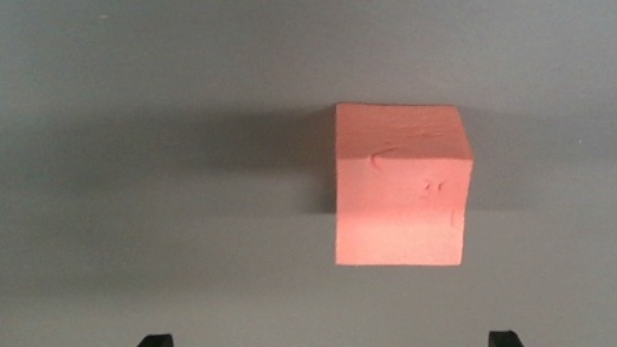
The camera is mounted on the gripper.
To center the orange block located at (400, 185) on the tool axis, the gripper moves 26 mm to the right and 34 mm up.
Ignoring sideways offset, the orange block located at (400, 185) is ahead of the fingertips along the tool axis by 83 mm.
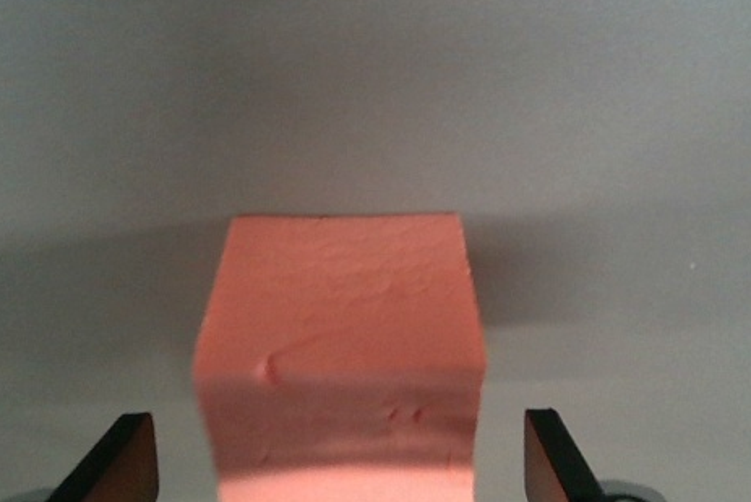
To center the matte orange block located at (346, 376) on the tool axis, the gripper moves 3 mm to the right and 26 mm up.
